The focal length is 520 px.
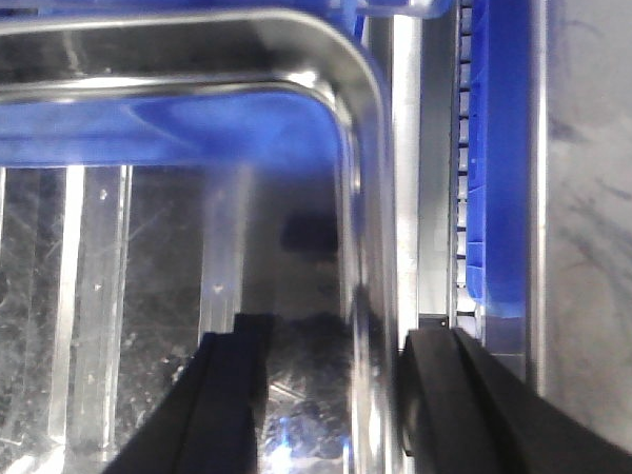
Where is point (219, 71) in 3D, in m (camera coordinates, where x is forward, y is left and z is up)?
(0.128, 0.024, 0.041)

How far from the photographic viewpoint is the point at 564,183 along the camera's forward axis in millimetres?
95

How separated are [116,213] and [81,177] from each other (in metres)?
0.016

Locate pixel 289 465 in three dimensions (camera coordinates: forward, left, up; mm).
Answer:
(137, 7, -59)

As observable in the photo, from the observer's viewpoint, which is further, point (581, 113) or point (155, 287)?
point (155, 287)

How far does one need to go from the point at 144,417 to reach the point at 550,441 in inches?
4.58

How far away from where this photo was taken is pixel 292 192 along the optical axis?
136 mm

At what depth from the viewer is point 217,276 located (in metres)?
0.139

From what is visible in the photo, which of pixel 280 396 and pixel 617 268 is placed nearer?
pixel 617 268

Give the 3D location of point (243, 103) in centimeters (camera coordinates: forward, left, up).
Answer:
(13.3, 1.8, 3.4)

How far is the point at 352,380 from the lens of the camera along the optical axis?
0.129 meters

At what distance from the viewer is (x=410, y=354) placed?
0.349 ft

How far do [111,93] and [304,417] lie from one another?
0.097 m

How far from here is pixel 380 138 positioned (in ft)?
0.398

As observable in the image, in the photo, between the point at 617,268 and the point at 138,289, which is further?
the point at 138,289

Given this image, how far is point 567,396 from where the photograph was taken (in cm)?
9.6

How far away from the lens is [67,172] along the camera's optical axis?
0.504 feet

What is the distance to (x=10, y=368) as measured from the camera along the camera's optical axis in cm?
15.9

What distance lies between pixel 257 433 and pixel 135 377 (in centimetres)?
6.4

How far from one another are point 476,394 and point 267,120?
0.082m

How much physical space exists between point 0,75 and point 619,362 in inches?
6.14
